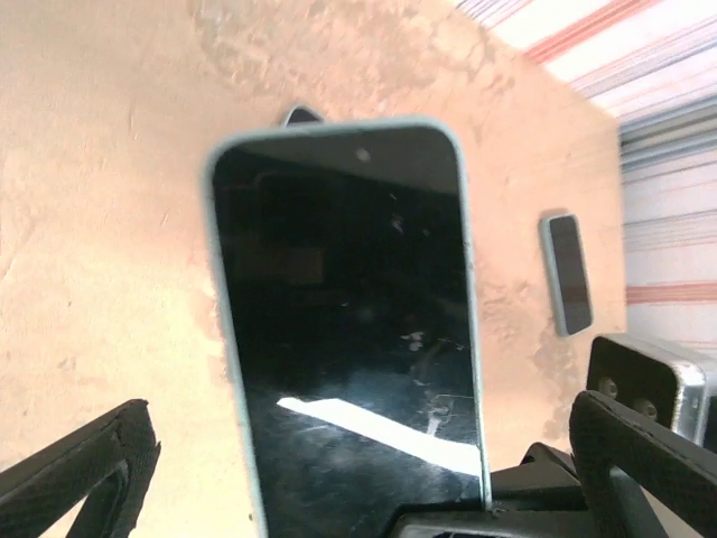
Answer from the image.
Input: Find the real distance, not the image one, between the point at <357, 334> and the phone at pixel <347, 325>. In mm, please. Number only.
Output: 4
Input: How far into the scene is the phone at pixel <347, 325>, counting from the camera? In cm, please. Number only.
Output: 12.2
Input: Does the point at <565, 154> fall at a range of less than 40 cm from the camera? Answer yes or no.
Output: no
